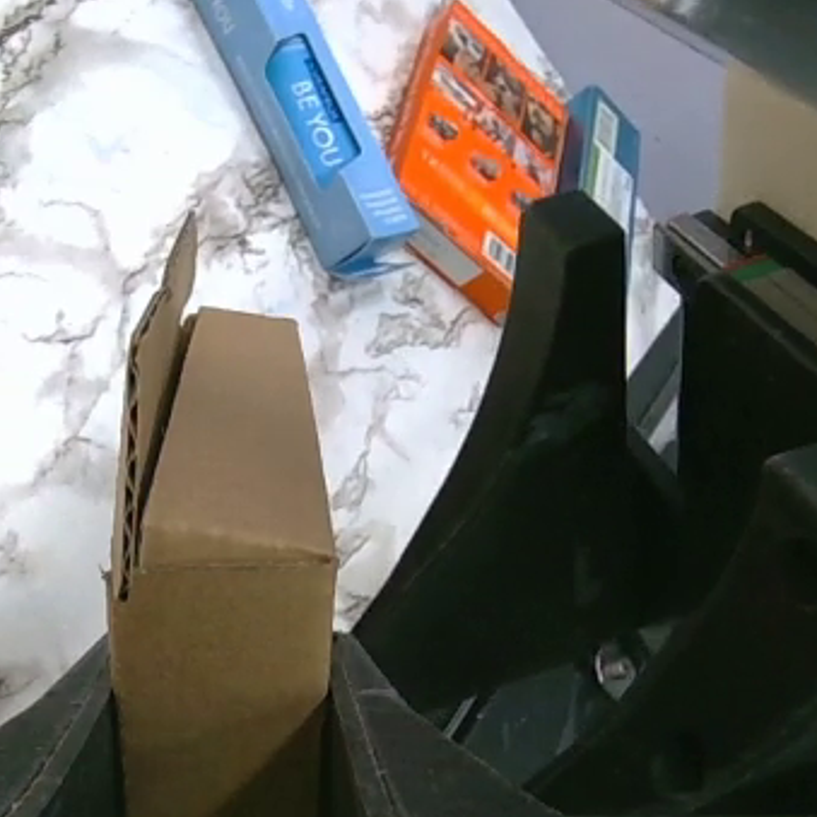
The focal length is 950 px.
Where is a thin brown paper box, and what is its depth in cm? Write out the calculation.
Position in the image: (225, 538)
Opposite edges: (112, 631), (329, 644)
Size in pixels = sqrt((329 - 112)^2 + (644 - 631)^2) = 217 px
True size: about 2.6 cm
Distance from the camera = focal length * true size / size in pixels = 950 * 2.6 / 217 = 11.4 cm
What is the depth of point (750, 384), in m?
0.130
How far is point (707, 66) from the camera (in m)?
0.619
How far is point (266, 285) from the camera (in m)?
0.413
